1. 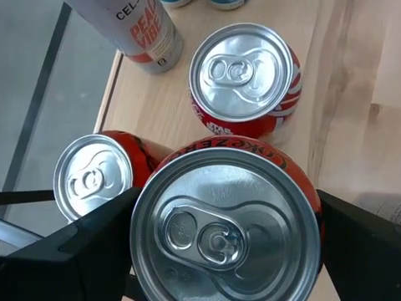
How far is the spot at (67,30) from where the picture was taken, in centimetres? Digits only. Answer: 149.3
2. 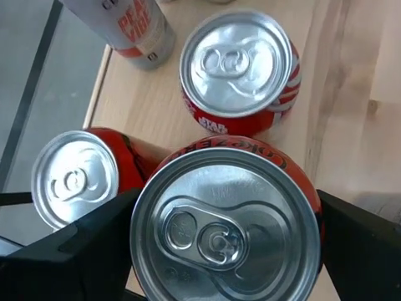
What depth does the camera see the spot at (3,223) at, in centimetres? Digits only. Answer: 138.3
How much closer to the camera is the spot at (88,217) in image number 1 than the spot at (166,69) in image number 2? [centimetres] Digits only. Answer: 19.8
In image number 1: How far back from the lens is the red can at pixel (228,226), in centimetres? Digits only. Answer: 7.5
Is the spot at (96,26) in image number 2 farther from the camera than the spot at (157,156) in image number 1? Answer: Yes.
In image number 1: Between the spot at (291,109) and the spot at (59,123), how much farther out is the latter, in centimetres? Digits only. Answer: 127.8
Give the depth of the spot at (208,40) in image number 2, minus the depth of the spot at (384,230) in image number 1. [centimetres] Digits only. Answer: 6.6
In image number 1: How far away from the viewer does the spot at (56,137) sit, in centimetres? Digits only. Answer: 141.9
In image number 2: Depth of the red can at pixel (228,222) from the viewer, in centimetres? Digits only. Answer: 7.5
